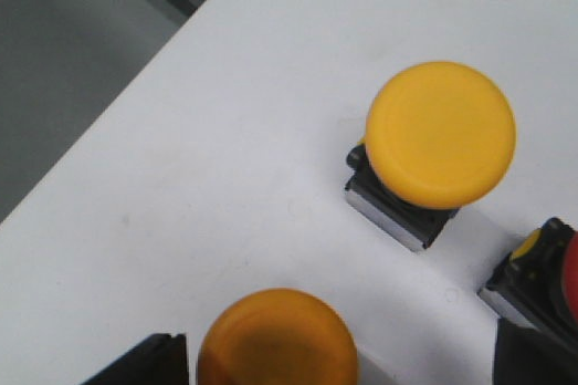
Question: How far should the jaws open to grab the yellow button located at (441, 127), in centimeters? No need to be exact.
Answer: 4 cm

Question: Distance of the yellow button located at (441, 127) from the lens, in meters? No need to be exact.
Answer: 0.14 m

